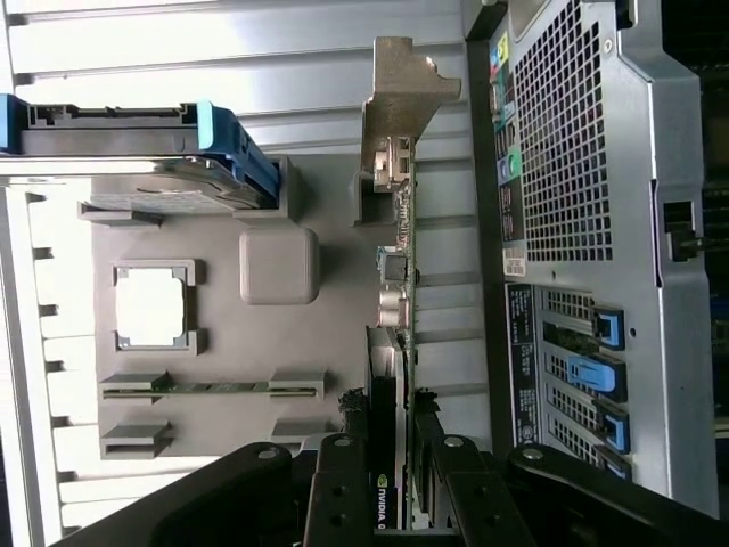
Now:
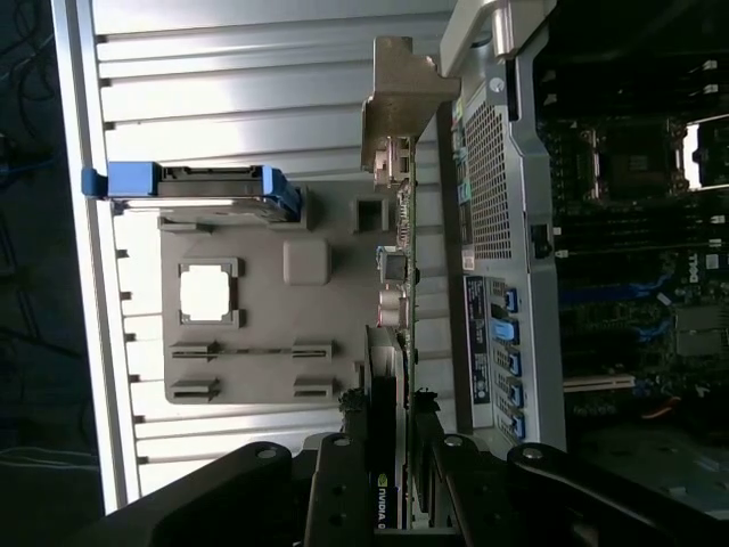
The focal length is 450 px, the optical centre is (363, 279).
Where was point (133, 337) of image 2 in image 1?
[60, 366]
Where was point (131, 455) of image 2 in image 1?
[55, 524]
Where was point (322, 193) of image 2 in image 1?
[312, 170]
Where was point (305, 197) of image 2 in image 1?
[286, 174]
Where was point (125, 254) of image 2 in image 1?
[48, 254]
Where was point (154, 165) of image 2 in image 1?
[12, 101]
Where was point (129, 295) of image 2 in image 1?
[53, 310]
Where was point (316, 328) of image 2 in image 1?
[303, 355]
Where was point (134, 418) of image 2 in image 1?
[60, 476]
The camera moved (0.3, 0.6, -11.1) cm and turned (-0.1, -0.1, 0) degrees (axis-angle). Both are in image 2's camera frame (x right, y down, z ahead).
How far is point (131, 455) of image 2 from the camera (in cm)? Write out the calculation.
In image 1: (55, 524)
Lens distortion: small
Corrected for the turn = (55, 524) rotated by (0.1, 0.1, 0) degrees = (56, 523)
Shift in x = 56 - 131 = -75 px
Pixels from centre = 56 - 363 = -307 px
Depth = (focal length * move right - pixels from centre * move ahead) / shift = (450 * 0.3 - (-307) * (-11.1)) / (-75) = (135 - 3407.7) / (-75) = -3272.7 / (-75) = 43.6 cm
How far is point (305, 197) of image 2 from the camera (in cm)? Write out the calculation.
In image 1: (286, 174)
Lens distortion: small
Corrected for the turn = (286, 174) rotated by (0.1, 0.1, 0) degrees = (287, 173)
Shift in y = 173 - 197 = -24 px
Pixels from centre = 173 - 279 = -106 px
Depth = (focal length * move down - pixels from centre * move ahead) / shift = (450 * 0.6 - (-106) * (-11.1)) / (-24) = (270 - 1176.6) / (-24) = -906.6 / (-24) = 37.8 cm
